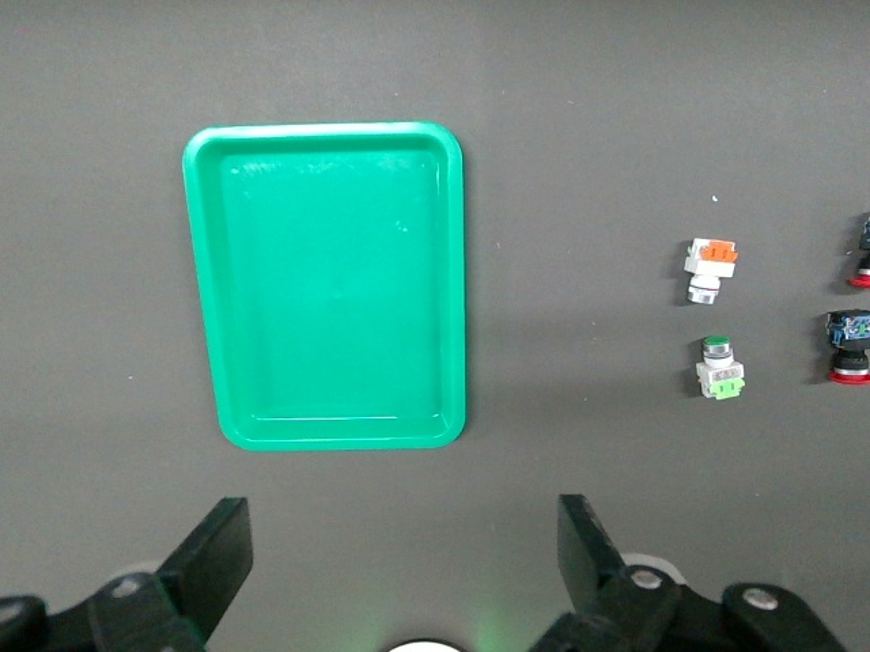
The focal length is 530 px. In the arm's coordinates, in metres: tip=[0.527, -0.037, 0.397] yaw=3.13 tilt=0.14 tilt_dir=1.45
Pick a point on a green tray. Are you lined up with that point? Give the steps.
Green tray: at (333, 285)
Spot straight below the gripper: (434, 303)
Error right in the image ≈ -0.105 m
Error up in the image ≈ 0.021 m
Image right, in the arm's axes = (cos(yaw), sin(yaw)) = (cos(3.13), sin(3.13)) = (-1.000, 0.012)
Image up, in the arm's axes = (-sin(yaw), cos(yaw)) = (-0.012, -1.000)
Move = error right × image right + error up × image up = -0.105 × (-1.000, 0.012) + 0.021 × (-0.012, -1.000) = (0.105, -0.022) m
New position = tip + move = (0.527, -0.037) + (0.105, -0.022) = (0.632, -0.059) m
Length of the move = √(0.105² + (-0.022)²) = 0.107 m
Lined up (within 0.02 m)? 0.107 ≥ 0.02, so no
